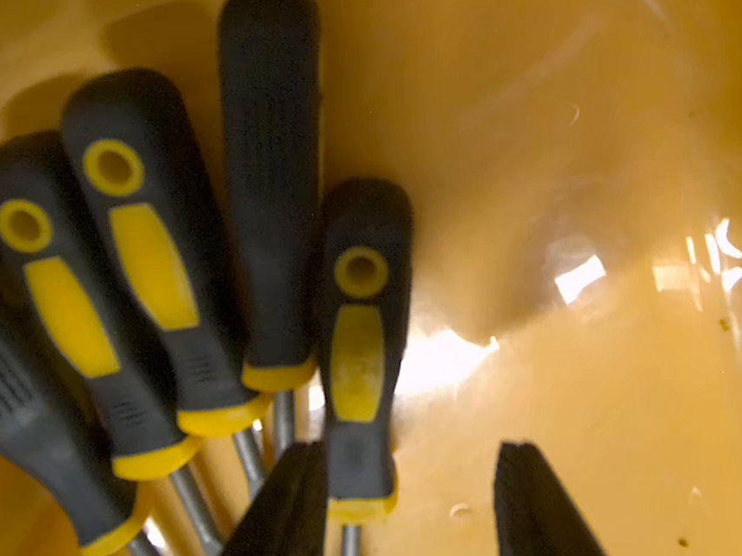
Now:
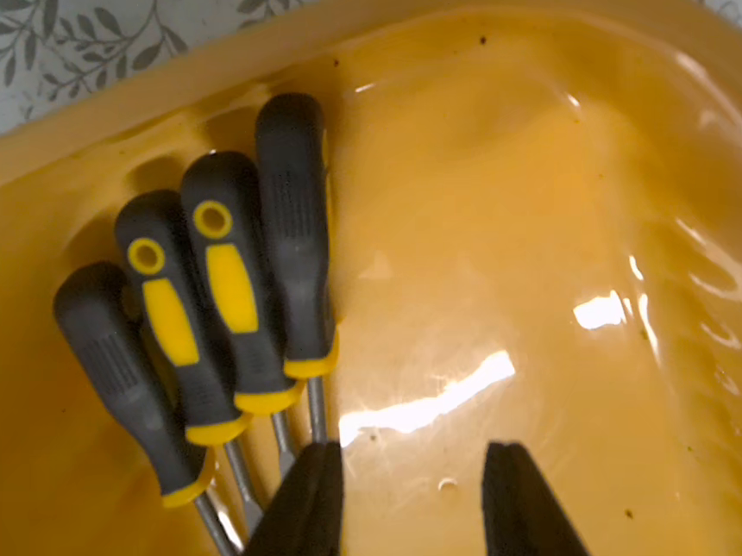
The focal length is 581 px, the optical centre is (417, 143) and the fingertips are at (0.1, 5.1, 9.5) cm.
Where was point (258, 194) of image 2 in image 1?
[200, 127]
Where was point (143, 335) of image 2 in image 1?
[34, 332]
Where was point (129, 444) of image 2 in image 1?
[25, 480]
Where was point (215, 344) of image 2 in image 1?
[140, 345]
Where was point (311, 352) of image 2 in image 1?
[283, 355]
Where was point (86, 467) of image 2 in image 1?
out of view
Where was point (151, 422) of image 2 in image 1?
[56, 450]
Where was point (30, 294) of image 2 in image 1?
out of view
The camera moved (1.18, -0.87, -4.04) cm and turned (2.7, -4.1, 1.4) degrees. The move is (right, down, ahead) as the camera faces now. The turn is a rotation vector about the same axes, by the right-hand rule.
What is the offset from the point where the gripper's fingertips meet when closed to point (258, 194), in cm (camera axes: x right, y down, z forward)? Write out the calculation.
Same point in image 1: (200, 127)
Lens distortion: small, but non-square pixels can throw off triangulation
Estimated depth ≈ 13.0 cm
Right of the camera = (x − centre x) × depth / focal length = (258 − 417) × 13.0 / 581 = -3.6 cm
Down from the camera = (y − centre y) × depth / focal length = (194 − 143) × 13.0 / 581 = 1.1 cm
From the fingertips = (right, down, depth) − fingertips = (-3.6, 1.1, 13.0) − (0.1, 5.1, 9.5) = (-3.7, -4.0, 3.5) cm
Between the fingers? no
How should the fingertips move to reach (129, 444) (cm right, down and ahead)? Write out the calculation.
Same point in image 1: (25, 480)
Lens distortion: small
Without the rotation = (25, 480) rotated by (-2.7, 4.1, -1.4) degrees = (81, 511)
Shift in y = 511 − 444 = 67 px
Pixels from centre = 511 − 143 = 368 px
Depth = (focal length × move down − pixels from centre × move ahead) / shift = (581 × (-0.87) − 368 × (-4.04)) / 67 = (-505.47 − (-1486.72)) / 67 = 981.25 / 67 = 14.6 cm
Right of the camera ≈ -7.3 cm
Down from the camera ≈ 7.1 cm
From the fingertips = (right, down, depth) − fingertips = (-7.3, 7.1, 14.6) − (0.1, 5.1, 9.5) = (-7.4, 2.0, 5.1) cm
Between the fingers? no
